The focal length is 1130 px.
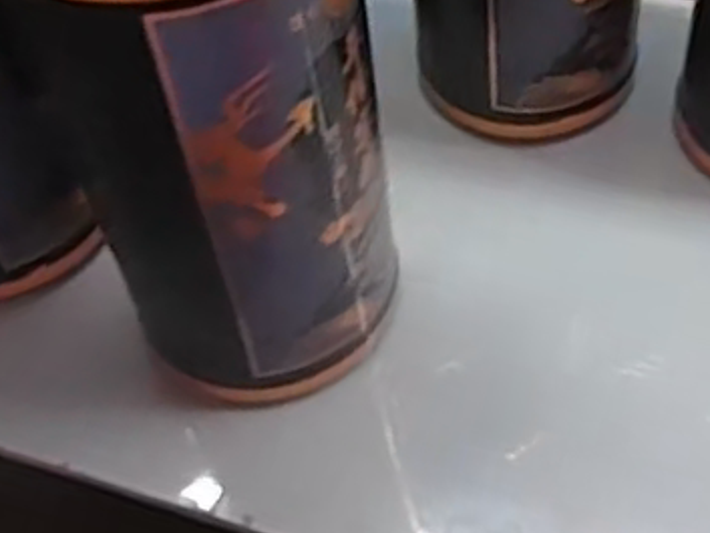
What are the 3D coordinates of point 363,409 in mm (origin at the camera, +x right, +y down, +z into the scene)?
(3, 41, 335)

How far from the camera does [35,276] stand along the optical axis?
368 mm

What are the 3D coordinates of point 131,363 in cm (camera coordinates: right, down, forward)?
(-6.7, 2.8, 35.5)

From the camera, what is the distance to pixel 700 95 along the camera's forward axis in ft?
1.196

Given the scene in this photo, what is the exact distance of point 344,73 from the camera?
262 mm

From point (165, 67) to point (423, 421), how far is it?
14.6 cm

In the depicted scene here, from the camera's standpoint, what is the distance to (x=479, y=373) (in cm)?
34.5

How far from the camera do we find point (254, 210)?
0.891 feet

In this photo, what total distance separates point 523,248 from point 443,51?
0.234 feet

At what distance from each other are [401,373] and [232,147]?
0.116 meters

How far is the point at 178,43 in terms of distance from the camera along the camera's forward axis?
227 millimetres

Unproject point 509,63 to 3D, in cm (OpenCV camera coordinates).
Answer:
(5.1, -6.6, 36.1)

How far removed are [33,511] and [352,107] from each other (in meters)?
0.254

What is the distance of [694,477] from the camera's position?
319 millimetres

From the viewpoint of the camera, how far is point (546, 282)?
0.363 metres

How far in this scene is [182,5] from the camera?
0.221 metres
